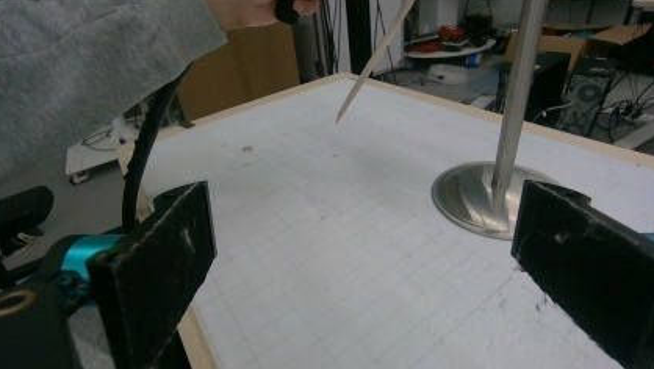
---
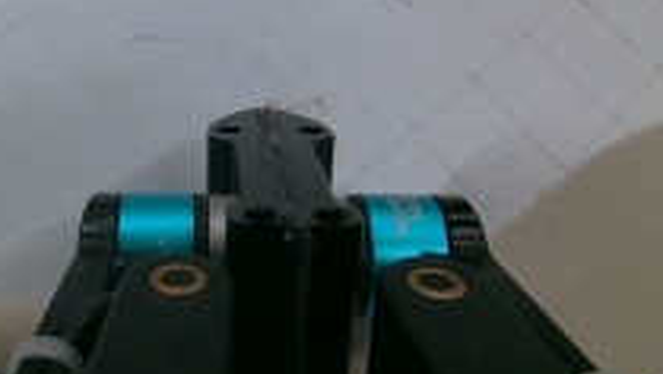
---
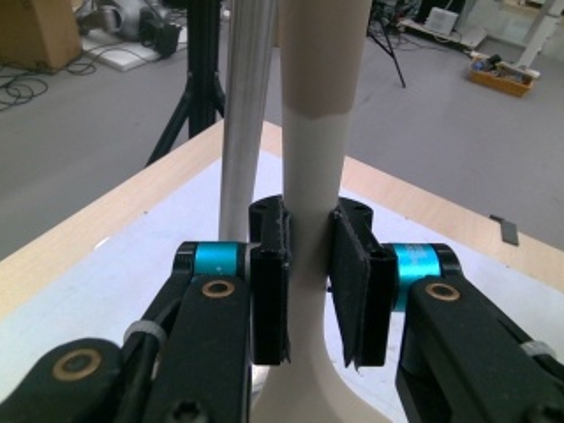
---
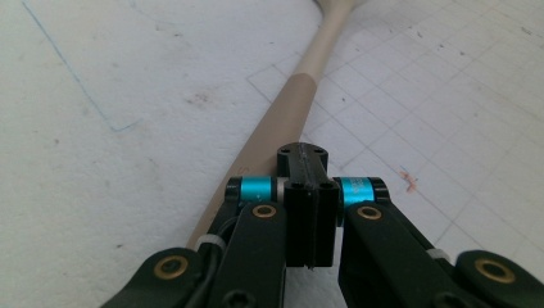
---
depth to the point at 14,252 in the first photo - 148 cm
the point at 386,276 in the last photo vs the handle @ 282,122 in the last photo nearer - the point at 386,276 in the last photo
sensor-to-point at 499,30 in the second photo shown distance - 15 cm
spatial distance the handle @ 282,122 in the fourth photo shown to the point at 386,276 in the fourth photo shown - 8 cm
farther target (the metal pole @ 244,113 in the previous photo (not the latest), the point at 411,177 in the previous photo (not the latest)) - the point at 411,177 in the previous photo (not the latest)
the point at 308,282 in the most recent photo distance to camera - 10 cm
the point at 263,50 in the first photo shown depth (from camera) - 204 cm
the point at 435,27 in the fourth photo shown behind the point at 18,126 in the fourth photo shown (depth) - 8 cm
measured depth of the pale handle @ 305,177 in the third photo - 9 cm
